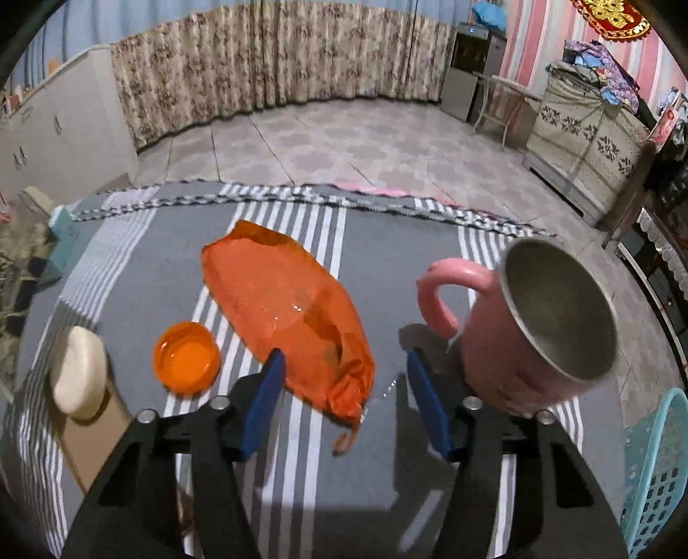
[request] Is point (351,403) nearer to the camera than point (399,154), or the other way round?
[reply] point (351,403)
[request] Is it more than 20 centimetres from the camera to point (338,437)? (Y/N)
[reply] N
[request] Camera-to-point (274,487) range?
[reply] 9.4 centimetres
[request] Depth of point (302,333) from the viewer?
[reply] 13.9 centimetres
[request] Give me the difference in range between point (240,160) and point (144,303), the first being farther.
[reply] 103.8 centimetres
